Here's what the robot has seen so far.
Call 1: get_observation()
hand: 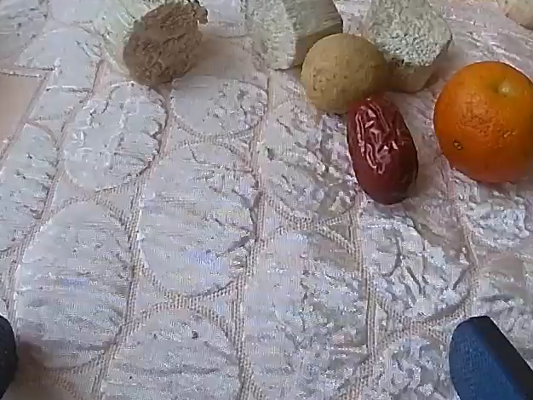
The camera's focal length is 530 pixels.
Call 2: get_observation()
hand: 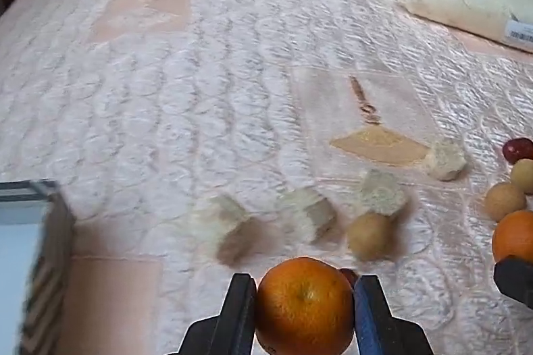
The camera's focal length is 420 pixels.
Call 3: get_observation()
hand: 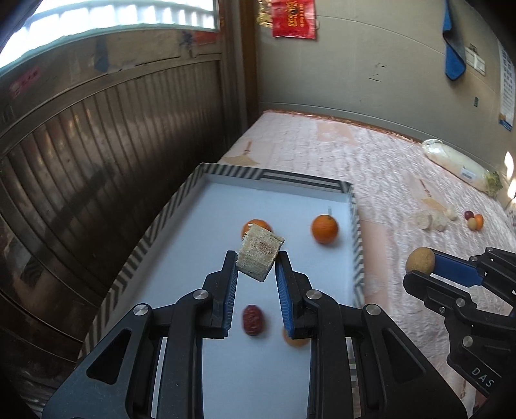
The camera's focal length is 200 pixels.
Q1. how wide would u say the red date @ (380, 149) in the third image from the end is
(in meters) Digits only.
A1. 0.017

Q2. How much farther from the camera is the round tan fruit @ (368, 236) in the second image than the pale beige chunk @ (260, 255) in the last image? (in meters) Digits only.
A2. 0.109

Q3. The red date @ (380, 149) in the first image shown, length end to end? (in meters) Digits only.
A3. 0.028

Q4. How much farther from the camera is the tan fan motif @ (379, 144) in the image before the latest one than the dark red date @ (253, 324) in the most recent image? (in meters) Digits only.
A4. 0.140

